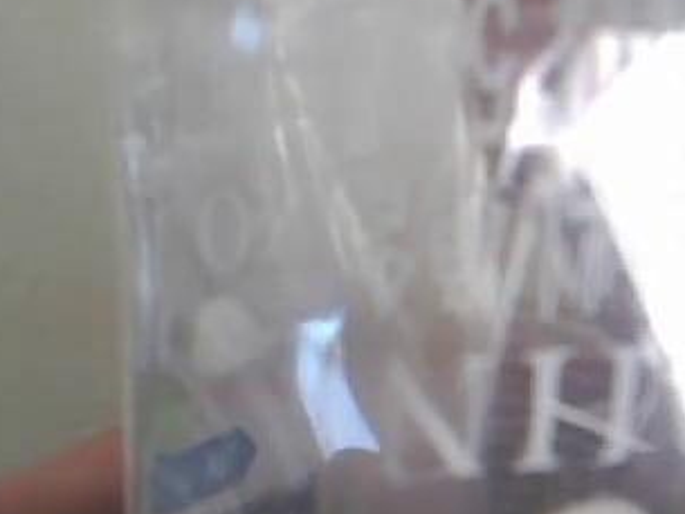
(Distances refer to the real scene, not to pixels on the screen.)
Going straight from the spot at pixel 1,295 to the spot at pixel 185,104 covers 50 mm.
Going straight from the spot at pixel 95,400 to the spot at pixel 1,239 covers 34 mm.
Going straight from the spot at pixel 55,32 to the spot at pixel 77,225 covers 34 mm.
The range from the camera to the spot at pixel 55,32 is 205 mm.
The estimated depth of the spot at pixel 28,216 from the camera is 210 mm.
Relative to the camera, the spot at pixel 1,239 sits at a depth of 210 mm.
From the look of it, the spot at pixel 185,104 is 202 mm from the camera.
The camera sees the spot at pixel 77,225 at a depth of 210 mm.
